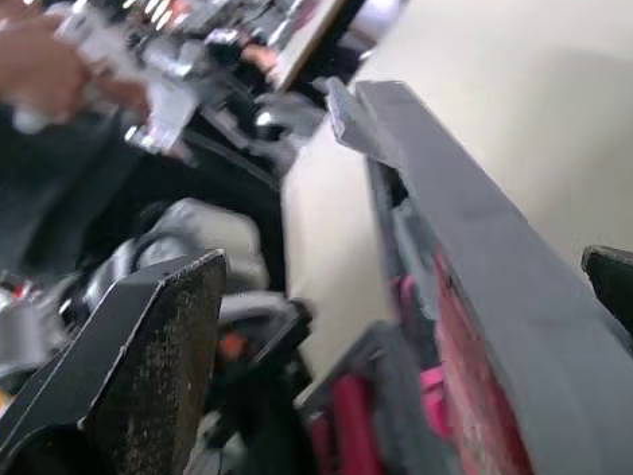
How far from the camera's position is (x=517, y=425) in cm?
5.6

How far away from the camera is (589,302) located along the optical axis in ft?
0.222

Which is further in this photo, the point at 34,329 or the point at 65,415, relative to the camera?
the point at 34,329

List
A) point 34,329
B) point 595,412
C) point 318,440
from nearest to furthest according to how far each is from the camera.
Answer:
point 595,412
point 318,440
point 34,329

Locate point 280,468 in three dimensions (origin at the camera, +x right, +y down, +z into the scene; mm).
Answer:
(-17, 108, 248)

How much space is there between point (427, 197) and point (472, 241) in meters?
0.017

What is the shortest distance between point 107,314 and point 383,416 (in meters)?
0.195

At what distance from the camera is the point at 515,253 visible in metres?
0.080

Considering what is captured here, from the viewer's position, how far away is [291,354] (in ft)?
0.861

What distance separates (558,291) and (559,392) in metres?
0.018

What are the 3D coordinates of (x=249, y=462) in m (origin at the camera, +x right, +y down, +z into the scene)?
(-0.032, 0.108, 0.256)

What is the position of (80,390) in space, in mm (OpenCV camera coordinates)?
(-25, 17, 59)

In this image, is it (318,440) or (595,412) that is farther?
(318,440)

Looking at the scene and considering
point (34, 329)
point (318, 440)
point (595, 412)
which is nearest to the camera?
point (595, 412)

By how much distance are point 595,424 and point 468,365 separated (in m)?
0.023

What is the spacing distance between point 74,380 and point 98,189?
3.067 feet

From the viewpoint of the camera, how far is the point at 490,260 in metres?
0.079

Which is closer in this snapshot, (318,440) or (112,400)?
(112,400)

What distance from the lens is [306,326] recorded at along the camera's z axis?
0.260m

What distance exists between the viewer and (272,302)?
272 mm

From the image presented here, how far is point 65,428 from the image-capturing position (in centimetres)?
5.6

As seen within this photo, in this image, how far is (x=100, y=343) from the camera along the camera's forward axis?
0.064 meters
